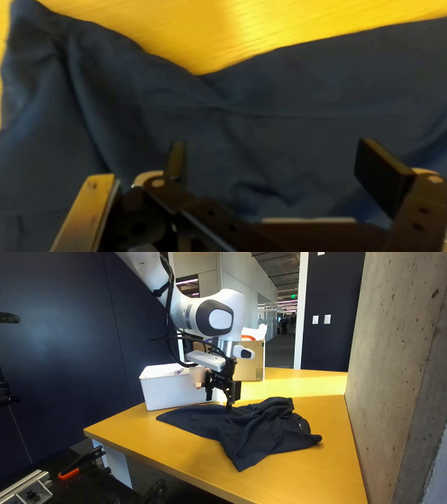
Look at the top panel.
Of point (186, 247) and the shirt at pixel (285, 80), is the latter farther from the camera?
Yes
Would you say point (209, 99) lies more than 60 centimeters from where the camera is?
No
